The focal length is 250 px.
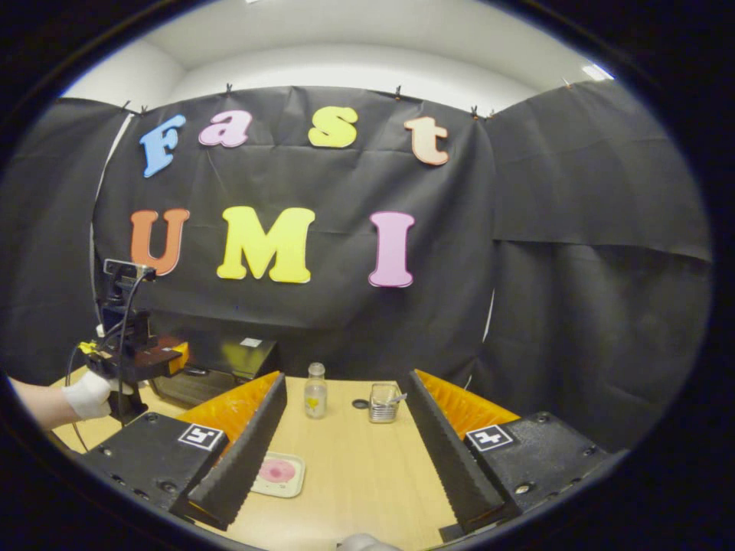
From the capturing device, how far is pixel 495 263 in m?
0.956

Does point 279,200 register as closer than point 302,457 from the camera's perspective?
No

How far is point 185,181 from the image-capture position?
2.333 feet

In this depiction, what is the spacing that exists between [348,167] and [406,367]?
0.945m

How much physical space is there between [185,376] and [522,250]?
1.171m

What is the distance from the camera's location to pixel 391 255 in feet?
2.925

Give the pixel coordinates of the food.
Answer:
(279,472)

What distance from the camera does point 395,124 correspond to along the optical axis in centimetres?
93.0

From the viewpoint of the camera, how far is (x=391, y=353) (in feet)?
2.982

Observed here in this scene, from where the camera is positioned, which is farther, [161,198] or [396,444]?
[161,198]

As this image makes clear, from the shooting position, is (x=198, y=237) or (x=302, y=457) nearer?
(x=302, y=457)

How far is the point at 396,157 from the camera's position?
2.947 ft

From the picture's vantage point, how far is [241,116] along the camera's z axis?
0.764m

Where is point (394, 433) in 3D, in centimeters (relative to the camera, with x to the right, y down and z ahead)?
(8.2, 45.6, 49.9)

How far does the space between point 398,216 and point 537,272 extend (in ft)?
1.888

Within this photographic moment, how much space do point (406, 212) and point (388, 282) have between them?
1.014ft

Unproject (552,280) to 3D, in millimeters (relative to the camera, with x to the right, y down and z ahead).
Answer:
(637, 13, 658)

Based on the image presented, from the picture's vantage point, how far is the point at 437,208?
2.978 ft
